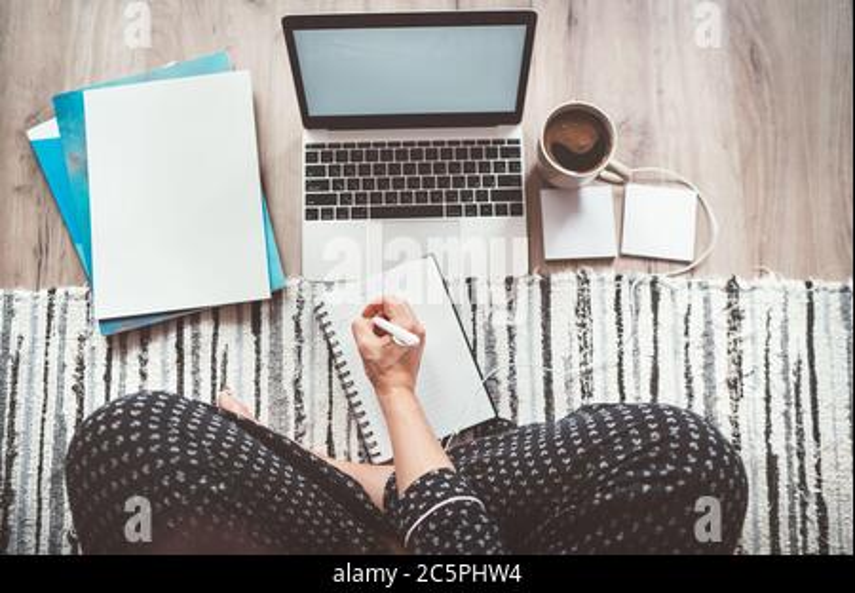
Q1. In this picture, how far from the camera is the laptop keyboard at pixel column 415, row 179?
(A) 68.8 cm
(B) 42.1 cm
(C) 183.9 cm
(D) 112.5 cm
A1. (D) 112.5 cm

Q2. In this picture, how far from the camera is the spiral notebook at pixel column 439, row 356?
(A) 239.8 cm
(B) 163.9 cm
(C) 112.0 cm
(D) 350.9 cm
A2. (C) 112.0 cm

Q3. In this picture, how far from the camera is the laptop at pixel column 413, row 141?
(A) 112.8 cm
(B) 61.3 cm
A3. (A) 112.8 cm

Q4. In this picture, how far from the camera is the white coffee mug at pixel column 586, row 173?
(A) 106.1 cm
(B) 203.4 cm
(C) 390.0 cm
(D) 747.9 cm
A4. (A) 106.1 cm

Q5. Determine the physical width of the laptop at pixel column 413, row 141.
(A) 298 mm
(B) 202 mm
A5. (A) 298 mm

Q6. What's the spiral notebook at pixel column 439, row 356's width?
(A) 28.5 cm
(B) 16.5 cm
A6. (B) 16.5 cm

